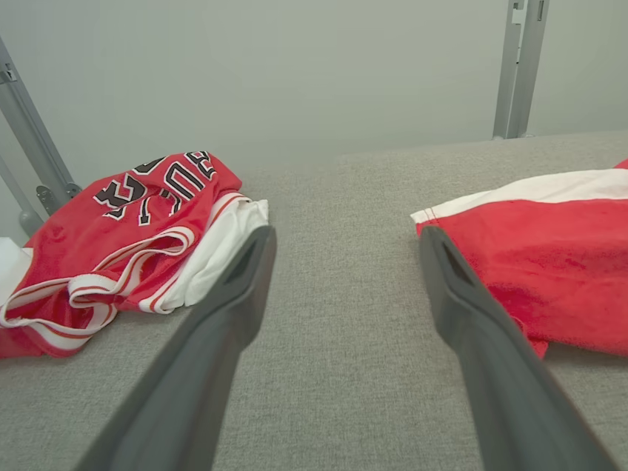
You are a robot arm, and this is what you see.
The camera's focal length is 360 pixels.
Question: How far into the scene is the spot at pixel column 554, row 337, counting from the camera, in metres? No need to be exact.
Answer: 0.18 m, roughly.

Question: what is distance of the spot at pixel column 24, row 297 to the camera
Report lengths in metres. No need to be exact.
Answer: Maybe 0.24 m.

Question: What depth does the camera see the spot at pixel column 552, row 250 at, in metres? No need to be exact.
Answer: About 0.20 m.

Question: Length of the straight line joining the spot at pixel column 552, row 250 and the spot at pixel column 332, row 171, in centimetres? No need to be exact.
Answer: ~27 cm

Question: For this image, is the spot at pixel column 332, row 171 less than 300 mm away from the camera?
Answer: No

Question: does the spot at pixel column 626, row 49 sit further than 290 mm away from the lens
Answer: Yes

